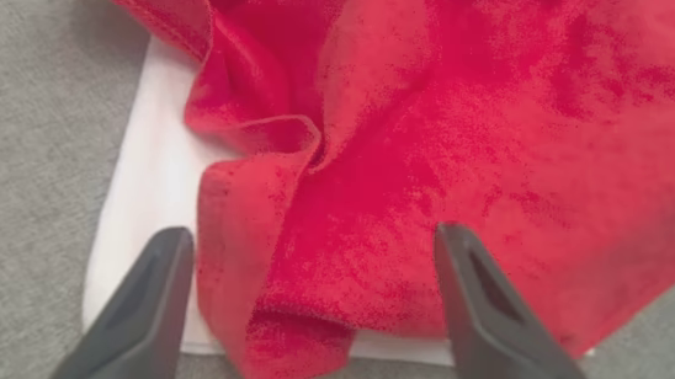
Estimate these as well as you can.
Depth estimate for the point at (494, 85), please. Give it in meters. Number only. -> 0.152
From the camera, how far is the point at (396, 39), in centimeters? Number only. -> 13.5
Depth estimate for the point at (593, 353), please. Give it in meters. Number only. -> 0.164
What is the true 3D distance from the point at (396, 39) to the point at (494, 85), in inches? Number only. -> 1.3
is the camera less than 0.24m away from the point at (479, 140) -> yes
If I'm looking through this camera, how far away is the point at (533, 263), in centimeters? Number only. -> 12.3
